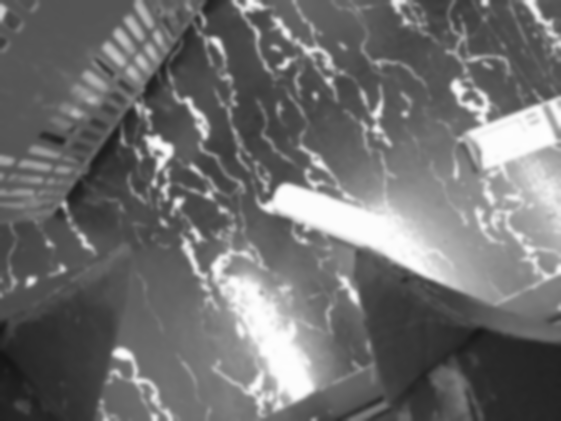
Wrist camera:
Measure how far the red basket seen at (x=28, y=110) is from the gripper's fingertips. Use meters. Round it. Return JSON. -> {"estimate_m": 0.23}
